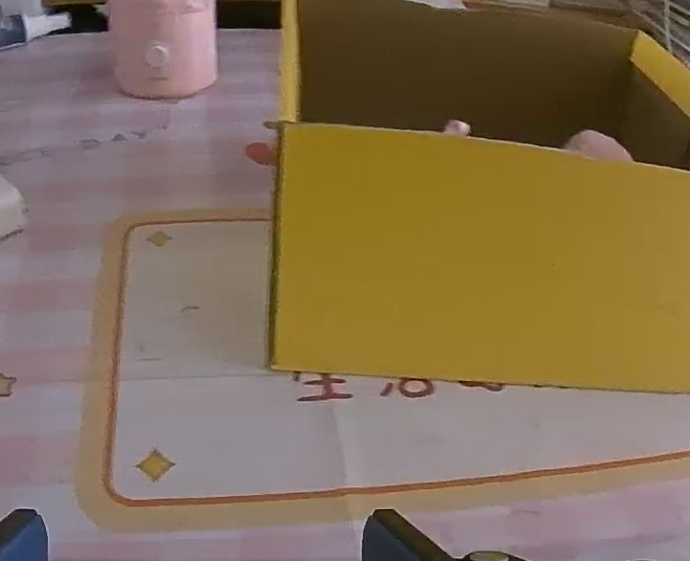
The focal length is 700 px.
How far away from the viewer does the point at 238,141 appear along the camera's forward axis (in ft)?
1.592

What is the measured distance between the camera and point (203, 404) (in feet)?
0.952

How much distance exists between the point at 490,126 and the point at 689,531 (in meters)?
0.290

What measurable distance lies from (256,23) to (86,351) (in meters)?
0.532

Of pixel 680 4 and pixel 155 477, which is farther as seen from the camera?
pixel 680 4

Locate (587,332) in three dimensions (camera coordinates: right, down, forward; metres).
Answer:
(0.108, 0.021, 0.304)

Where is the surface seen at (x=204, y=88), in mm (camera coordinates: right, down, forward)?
(-109, -156, 556)

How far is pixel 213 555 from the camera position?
0.233 meters

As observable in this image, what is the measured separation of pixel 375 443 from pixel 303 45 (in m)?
0.257

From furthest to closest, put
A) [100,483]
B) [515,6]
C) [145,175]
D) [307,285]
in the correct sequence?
1. [515,6]
2. [145,175]
3. [307,285]
4. [100,483]

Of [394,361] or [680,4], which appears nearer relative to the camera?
[394,361]

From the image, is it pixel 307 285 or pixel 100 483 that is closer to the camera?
pixel 100 483

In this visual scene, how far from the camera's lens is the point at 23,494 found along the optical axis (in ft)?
0.790

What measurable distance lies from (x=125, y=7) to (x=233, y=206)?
20.4 centimetres

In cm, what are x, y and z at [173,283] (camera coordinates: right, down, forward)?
(-8.5, 0.1, 35.1)

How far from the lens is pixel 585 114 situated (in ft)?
1.518

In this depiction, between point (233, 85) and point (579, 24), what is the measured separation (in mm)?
282

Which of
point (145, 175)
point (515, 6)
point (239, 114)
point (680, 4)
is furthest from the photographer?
point (515, 6)

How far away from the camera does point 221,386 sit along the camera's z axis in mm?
300

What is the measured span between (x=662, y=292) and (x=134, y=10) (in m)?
0.407

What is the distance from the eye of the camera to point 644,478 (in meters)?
0.286

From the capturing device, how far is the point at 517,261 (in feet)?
0.913

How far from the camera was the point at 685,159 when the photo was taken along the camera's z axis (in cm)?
37.9
